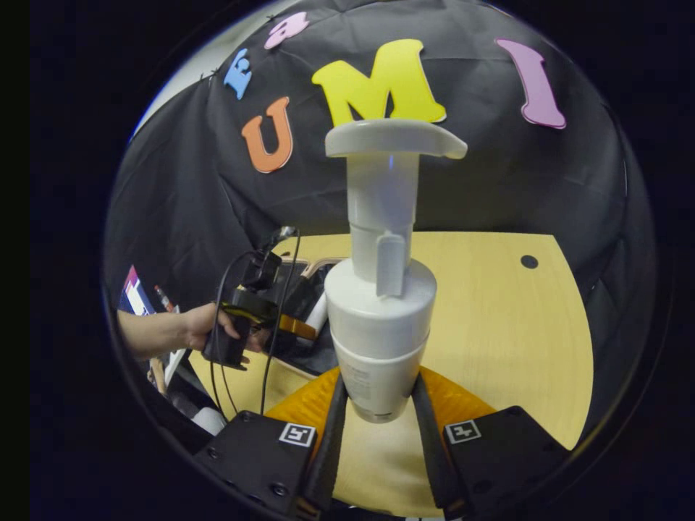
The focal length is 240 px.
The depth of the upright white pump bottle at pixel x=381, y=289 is 7.6 centimetres.
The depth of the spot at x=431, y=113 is 52.3 centimetres.
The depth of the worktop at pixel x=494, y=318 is 41.6 centimetres.
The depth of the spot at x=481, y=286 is 49.7 centimetres.
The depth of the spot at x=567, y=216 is 51.0 centimetres.
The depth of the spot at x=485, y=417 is 6.3 centimetres.
